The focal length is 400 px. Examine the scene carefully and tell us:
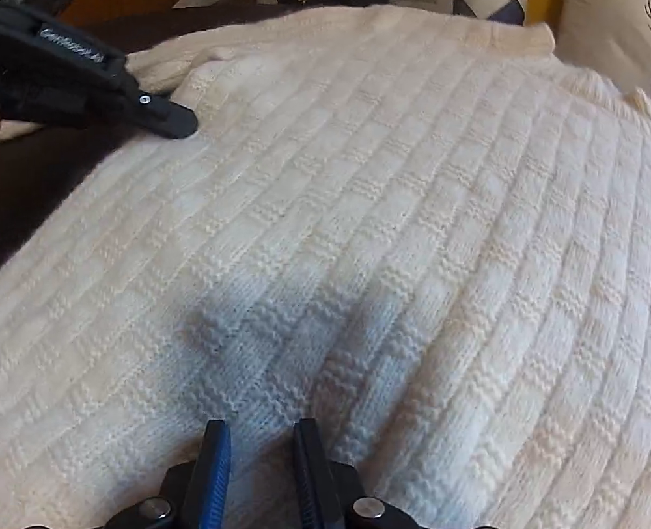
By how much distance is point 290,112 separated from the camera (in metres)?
0.211

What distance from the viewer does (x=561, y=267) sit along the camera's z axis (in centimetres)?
13.9

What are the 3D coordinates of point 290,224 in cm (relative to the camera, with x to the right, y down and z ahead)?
(-1.4, -1.6, 15.8)

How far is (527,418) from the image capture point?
0.346 ft

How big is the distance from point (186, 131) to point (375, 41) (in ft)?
0.517

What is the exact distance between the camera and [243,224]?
16.0 cm

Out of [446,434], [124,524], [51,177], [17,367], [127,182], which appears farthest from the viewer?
[51,177]

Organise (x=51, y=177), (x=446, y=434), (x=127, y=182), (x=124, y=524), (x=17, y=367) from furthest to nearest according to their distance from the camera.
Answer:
(x=51, y=177)
(x=127, y=182)
(x=17, y=367)
(x=446, y=434)
(x=124, y=524)

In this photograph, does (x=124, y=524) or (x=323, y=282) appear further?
(x=323, y=282)

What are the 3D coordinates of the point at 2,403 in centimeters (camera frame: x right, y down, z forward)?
(-13.1, 5.3, 11.7)

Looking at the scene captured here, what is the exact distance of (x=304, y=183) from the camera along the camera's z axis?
0.173 metres

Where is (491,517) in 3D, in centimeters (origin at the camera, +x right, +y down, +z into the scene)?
(4.9, 6.6, 8.8)

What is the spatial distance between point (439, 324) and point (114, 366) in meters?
0.113

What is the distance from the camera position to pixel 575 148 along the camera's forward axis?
0.185 meters

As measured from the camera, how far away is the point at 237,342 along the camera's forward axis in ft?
0.420

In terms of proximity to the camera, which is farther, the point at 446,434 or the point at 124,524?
the point at 446,434

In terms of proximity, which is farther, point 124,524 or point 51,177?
point 51,177

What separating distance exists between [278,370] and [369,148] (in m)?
0.115

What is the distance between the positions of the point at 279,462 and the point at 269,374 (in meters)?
0.029

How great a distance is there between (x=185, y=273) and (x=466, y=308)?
10.3 cm

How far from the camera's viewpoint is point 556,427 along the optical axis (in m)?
0.102

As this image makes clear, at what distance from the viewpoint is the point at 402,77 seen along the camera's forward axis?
0.229m

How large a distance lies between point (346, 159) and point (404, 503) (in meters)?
0.143
